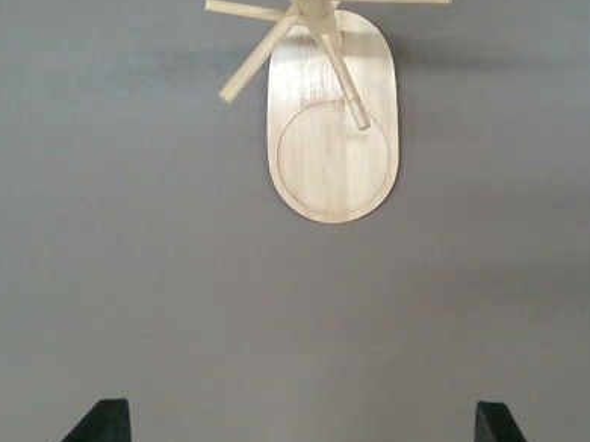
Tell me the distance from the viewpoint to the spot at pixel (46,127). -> 65.8cm
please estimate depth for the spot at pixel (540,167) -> 60.2cm
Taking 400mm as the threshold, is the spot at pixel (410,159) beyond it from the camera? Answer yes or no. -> Yes
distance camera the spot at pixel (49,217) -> 67.6cm
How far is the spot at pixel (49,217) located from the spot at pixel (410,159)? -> 40.6cm
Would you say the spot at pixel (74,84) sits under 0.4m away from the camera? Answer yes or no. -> No
